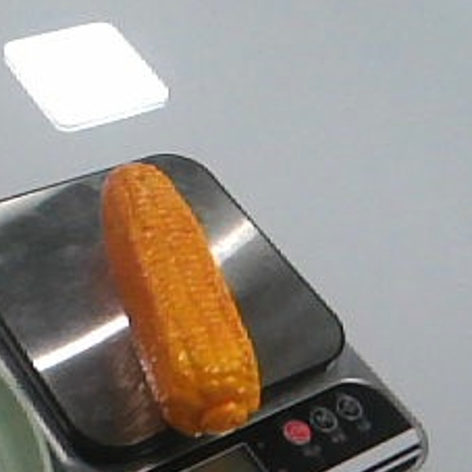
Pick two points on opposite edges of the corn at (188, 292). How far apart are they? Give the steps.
Physical size: about 4.1 cm
Opposite edges: (126, 313), (225, 281)
Apparent size = sqrt((225 - 126)^2 + (313 - 281)^2) = 104 px
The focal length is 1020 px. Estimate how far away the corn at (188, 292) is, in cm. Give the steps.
Depth = focal length * physical size / apparent size = 1020 * 4.1 / 104 = 40.2 cm
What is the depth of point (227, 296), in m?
0.393
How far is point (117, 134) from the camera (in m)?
0.566
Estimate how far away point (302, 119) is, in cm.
60.3
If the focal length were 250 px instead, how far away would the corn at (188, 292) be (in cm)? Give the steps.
Depth = focal length * physical size / apparent size = 250 * 4.1 / 104 = 9.9 cm
